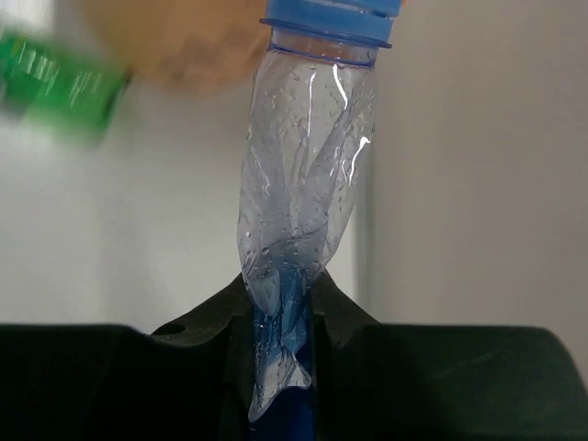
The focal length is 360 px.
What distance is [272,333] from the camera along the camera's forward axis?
10.6 centimetres

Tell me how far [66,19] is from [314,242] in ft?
1.20

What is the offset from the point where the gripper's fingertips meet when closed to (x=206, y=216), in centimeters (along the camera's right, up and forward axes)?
(-10.5, 2.1, 26.9)

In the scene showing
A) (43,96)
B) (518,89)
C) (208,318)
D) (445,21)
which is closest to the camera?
(208,318)

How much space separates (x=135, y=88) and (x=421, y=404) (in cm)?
40.9

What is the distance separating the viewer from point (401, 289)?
553mm

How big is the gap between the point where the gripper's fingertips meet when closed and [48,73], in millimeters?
270

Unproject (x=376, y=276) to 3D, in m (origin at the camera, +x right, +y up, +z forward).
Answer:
(0.122, -0.096, 0.594)

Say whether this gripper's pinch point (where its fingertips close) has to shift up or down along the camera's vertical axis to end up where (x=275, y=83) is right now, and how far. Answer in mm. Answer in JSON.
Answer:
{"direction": "up", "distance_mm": 55}

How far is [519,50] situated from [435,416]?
0.48 meters

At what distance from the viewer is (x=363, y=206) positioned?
0.58 meters

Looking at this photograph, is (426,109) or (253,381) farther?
(426,109)

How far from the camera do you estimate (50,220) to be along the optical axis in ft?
1.08

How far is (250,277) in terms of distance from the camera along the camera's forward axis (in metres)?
0.10

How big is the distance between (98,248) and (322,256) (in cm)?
32.1

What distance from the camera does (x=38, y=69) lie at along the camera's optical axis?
277mm

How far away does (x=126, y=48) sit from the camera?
30.6 cm

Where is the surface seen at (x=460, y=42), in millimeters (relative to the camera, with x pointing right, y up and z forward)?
(199, 220, 449)

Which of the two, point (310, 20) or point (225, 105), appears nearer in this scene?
point (310, 20)

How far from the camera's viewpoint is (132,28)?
0.27m

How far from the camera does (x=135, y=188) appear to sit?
0.37 meters

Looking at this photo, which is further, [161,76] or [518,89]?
[518,89]

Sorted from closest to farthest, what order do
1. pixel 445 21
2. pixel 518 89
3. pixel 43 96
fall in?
pixel 43 96 → pixel 518 89 → pixel 445 21

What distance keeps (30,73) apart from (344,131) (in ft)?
0.97

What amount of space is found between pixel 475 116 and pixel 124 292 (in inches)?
17.75

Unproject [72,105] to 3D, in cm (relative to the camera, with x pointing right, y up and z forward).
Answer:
(-19.0, 9.3, 29.5)

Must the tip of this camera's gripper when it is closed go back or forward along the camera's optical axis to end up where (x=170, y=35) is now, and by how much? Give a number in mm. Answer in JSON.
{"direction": "forward", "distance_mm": 106}
